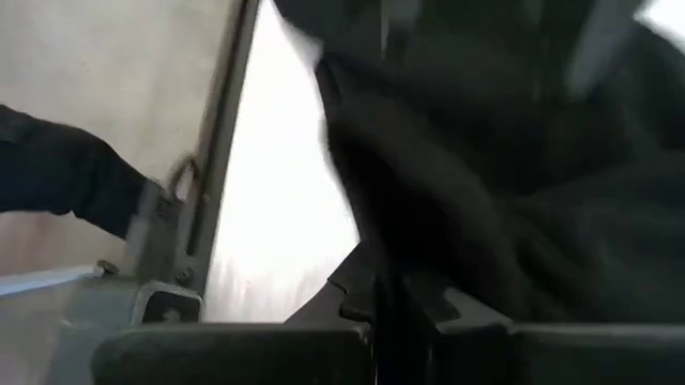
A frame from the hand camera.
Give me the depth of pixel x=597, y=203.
From the viewpoint of this photo, pixel x=597, y=203 is 165 millimeters away.
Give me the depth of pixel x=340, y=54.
From the viewpoint of this photo, pixel x=340, y=54 is 192 millimeters away.
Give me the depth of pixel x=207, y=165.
From the viewpoint of this photo, pixel x=207, y=165 is 185 millimeters away.
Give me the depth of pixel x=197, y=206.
From the viewpoint of this photo, pixel x=197, y=206 is 174 millimeters away.
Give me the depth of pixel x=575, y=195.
From the viewpoint of this photo, pixel x=575, y=195 is 168 millimeters away.
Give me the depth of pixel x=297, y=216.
From the viewpoint of this photo, pixel x=297, y=216 is 180 millimeters away.
